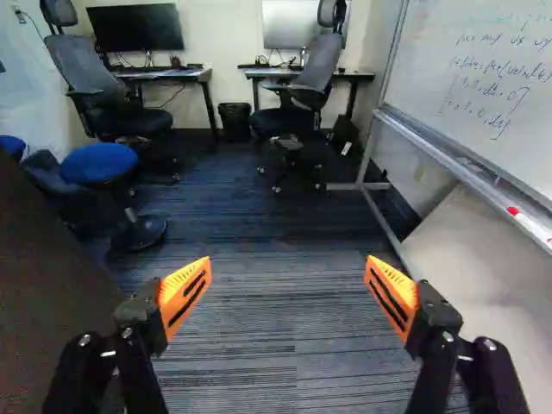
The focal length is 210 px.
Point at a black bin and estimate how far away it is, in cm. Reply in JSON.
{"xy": [235, 115], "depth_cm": 238.0}
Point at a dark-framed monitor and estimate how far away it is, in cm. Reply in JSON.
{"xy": [137, 28], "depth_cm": 188.1}
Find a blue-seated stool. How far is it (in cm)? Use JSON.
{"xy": [98, 161], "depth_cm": 93.1}
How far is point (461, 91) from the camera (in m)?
0.711
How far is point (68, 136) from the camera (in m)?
1.884
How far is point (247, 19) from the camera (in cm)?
199.6
